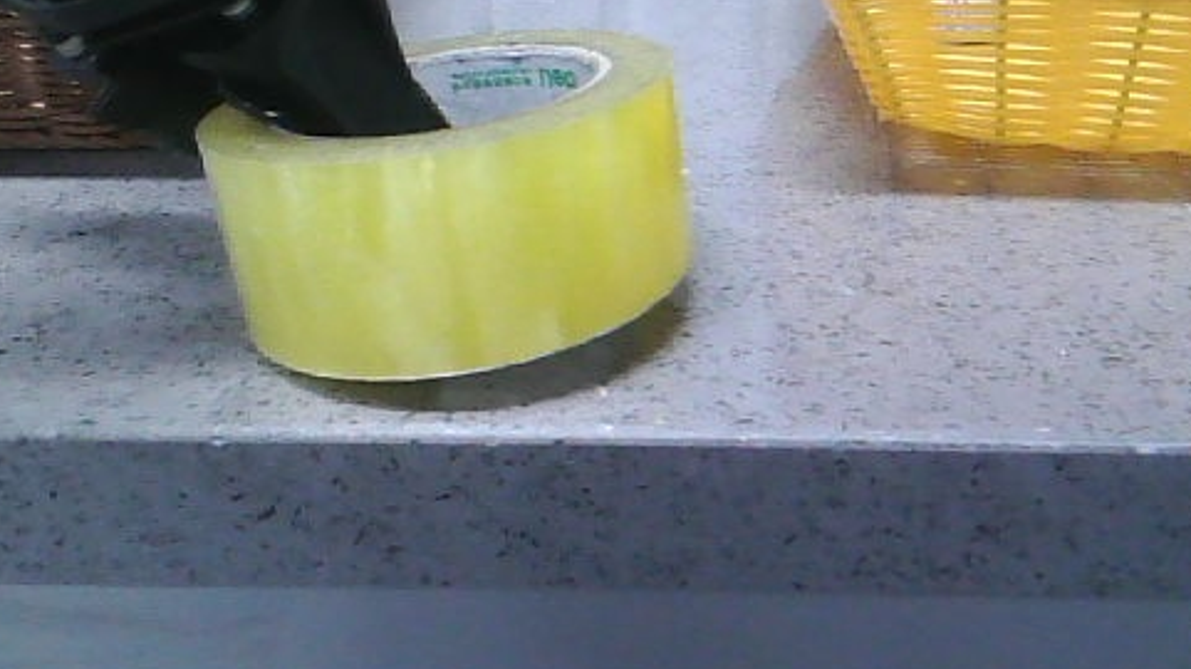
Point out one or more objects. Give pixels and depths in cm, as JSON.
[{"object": "yellow plastic woven basket", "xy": [1041, 45], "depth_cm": 34.7}]
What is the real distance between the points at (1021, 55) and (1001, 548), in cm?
15.4
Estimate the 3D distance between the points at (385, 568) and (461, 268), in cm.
7.0
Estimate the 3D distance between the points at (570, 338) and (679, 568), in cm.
5.5
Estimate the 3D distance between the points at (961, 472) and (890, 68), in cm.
14.9
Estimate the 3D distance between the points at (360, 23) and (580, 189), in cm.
8.2
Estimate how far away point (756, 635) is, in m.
0.29
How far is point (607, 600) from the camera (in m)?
0.29
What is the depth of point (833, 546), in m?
0.26
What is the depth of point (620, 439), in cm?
25.2
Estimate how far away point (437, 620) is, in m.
0.29
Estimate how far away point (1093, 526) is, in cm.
25.7
